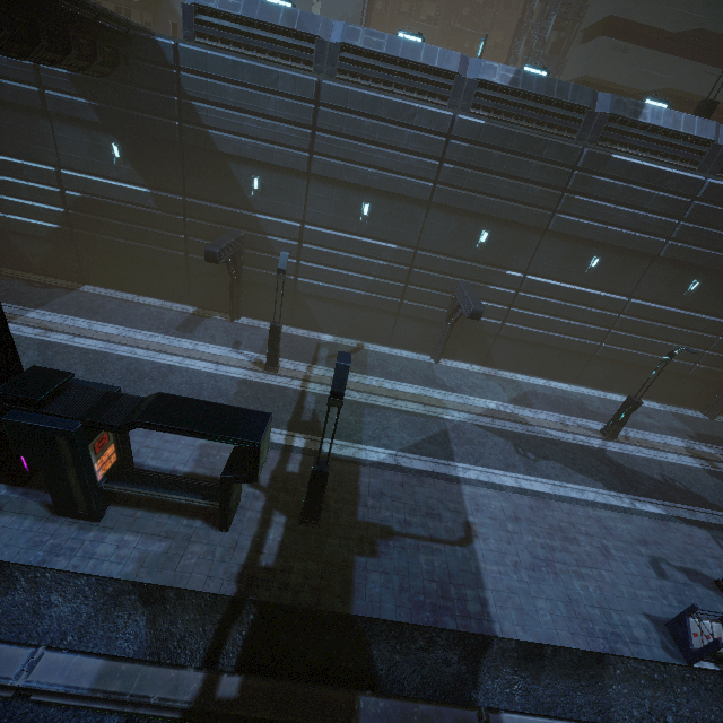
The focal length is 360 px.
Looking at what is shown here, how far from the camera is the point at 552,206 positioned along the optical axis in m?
17.4

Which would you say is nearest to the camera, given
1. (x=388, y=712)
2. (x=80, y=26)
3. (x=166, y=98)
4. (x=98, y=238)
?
(x=388, y=712)

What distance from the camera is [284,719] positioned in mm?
7688

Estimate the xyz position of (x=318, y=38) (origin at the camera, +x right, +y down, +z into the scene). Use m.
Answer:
(-1.80, -13.32, 14.93)

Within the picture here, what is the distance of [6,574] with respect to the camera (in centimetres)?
876

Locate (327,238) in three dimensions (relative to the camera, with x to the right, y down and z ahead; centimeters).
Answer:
(-178, -633, 1866)

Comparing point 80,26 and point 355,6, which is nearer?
point 80,26

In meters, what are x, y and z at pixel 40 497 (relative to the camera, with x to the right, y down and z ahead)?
(-9.02, 3.82, 10.14)

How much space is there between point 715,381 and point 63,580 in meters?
32.1

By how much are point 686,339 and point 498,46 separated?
4538cm

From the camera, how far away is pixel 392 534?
11.4 m

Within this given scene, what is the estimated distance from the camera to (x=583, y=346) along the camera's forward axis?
69.5ft

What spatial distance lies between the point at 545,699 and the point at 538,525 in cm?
484

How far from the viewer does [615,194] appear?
17.0 meters

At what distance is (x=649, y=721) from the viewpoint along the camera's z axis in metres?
9.52

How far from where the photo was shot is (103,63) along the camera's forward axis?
14258 millimetres

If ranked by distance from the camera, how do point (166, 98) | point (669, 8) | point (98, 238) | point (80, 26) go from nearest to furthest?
point (80, 26) → point (166, 98) → point (98, 238) → point (669, 8)

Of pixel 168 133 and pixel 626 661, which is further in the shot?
pixel 168 133

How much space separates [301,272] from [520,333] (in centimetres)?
1296

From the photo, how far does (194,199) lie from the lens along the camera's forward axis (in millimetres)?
18141

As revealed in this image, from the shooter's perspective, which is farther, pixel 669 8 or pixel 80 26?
pixel 669 8

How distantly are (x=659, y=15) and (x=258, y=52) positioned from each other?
2499 centimetres

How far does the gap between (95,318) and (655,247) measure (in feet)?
92.9
